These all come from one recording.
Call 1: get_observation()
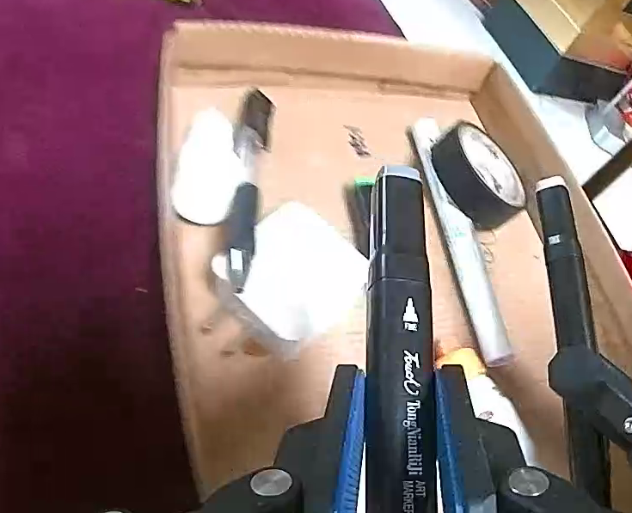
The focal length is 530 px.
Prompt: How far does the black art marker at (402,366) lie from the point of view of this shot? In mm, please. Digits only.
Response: 117

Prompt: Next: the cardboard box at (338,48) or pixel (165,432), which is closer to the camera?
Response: pixel (165,432)

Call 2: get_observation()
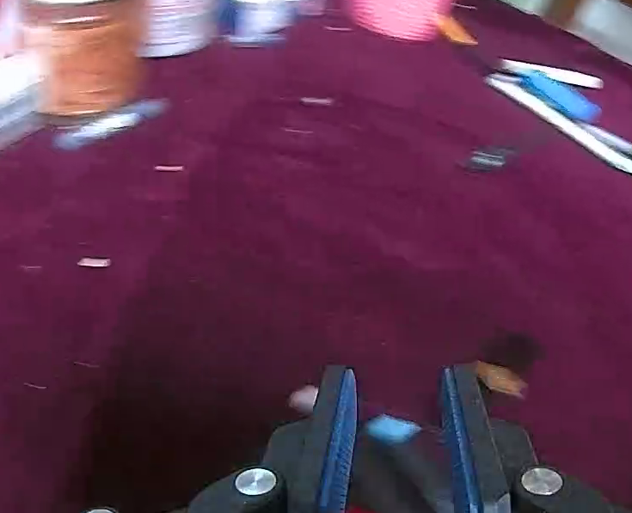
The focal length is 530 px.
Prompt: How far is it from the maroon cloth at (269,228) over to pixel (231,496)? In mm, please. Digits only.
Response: 198

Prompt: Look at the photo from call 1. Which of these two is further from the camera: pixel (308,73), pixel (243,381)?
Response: pixel (308,73)

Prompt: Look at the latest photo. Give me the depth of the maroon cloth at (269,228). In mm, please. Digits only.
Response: 268

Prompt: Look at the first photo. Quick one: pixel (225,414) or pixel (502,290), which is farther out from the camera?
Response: pixel (502,290)

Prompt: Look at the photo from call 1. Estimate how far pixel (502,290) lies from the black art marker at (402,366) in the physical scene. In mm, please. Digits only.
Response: 156

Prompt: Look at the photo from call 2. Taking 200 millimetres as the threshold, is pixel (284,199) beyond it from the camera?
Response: yes

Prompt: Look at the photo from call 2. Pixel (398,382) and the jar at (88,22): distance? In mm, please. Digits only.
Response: 233

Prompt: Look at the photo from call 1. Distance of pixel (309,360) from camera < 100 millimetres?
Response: no

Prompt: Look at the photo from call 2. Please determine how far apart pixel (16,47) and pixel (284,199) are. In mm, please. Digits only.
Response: 177

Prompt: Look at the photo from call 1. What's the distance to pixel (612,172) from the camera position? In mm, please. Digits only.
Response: 722

